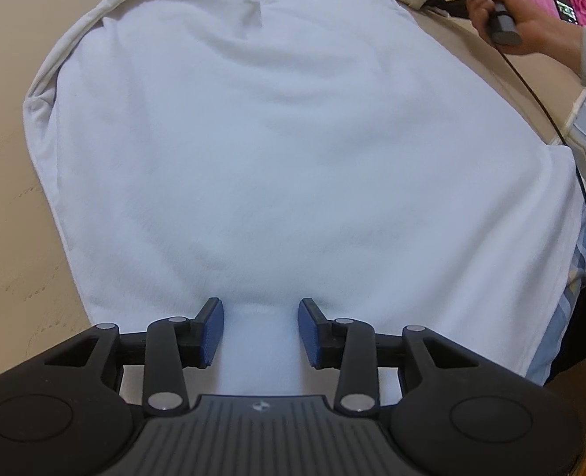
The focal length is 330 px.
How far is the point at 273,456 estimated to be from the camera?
0.160ft

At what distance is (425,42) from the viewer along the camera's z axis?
31.1cm

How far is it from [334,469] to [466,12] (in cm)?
54.0

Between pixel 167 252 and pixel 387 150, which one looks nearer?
pixel 167 252

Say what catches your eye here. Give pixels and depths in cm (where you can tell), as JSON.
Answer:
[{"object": "black cable", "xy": [538, 100]}, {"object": "white collared shirt", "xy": [273, 132], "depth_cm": 19.3}, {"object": "phone", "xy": [565, 9]}]

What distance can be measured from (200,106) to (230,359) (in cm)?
14.7

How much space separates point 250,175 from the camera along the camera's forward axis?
17.6 cm

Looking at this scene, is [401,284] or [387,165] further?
[387,165]

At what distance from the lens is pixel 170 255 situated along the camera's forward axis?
149mm

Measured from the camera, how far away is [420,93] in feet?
0.819

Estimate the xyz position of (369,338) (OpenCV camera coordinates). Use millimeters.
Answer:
(23, 30, 94)

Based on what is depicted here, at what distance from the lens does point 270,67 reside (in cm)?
21.6

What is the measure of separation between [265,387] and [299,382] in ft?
0.050

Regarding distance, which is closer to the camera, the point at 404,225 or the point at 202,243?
the point at 202,243

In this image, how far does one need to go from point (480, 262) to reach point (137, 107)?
9.11 inches

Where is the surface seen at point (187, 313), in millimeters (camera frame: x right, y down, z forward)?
(-47, 35, 142)

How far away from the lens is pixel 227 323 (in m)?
0.145

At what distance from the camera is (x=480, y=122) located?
25.5cm
